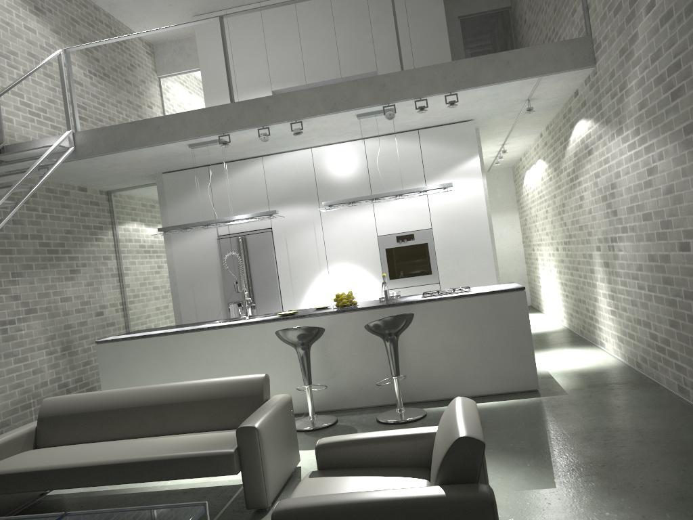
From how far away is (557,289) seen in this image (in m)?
9.54

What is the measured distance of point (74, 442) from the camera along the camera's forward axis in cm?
442

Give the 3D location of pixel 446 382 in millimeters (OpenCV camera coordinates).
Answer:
(951, 1170, 5718)

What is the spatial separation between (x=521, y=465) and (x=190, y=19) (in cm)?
939

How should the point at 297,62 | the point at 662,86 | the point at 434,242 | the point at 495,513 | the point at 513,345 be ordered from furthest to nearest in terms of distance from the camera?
the point at 297,62 → the point at 434,242 → the point at 513,345 → the point at 662,86 → the point at 495,513

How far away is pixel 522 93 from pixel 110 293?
621 centimetres

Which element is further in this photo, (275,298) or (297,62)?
(297,62)

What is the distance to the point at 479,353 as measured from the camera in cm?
566

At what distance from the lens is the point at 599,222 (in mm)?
6523

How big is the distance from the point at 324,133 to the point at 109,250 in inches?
152

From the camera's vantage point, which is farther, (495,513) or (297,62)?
(297,62)

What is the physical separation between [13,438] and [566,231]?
696 centimetres

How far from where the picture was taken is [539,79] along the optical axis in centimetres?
605

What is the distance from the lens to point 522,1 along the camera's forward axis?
9.11 meters

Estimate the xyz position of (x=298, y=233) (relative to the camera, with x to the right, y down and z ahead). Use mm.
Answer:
(-635, -351, 7877)

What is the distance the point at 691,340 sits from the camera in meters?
4.43

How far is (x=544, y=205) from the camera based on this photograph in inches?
382

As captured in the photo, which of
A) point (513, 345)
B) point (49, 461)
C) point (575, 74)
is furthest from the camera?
point (575, 74)

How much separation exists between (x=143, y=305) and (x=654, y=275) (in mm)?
6851

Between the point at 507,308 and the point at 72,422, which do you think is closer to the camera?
the point at 72,422

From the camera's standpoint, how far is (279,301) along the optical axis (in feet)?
25.9

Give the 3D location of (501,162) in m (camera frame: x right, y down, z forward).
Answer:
(3.07, -1.93, 11.93)

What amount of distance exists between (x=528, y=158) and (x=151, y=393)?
27.1ft
